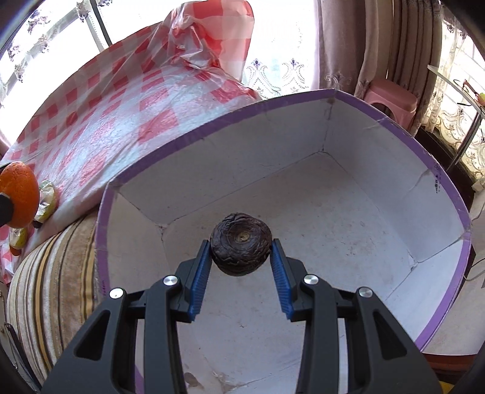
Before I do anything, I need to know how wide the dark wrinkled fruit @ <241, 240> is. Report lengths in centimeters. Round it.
I'd estimate 4 cm.
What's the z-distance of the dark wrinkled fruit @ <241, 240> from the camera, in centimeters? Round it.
About 11 cm from the camera.
